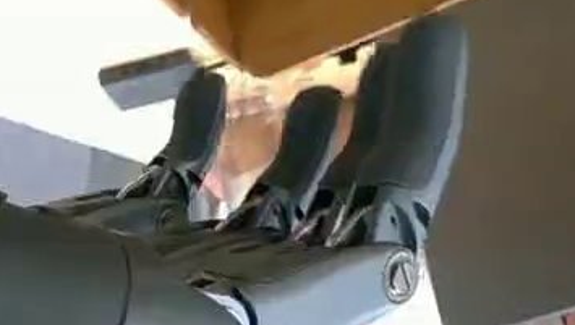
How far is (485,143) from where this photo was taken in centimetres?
35.9

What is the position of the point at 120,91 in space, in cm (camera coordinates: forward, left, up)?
(52.8, 12.2, 5.4)

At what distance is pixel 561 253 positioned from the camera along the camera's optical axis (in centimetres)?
31.7

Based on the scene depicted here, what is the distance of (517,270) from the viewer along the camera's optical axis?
0.323 metres

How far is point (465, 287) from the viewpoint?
33.1 centimetres

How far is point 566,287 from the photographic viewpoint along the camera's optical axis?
0.309 metres

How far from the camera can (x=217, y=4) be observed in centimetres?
27.4

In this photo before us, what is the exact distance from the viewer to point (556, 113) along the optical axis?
34.8 centimetres

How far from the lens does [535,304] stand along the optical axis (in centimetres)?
31.3

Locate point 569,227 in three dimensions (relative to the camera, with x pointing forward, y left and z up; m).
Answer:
(0.320, -0.132, -0.030)

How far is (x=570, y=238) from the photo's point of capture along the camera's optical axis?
1.042 feet
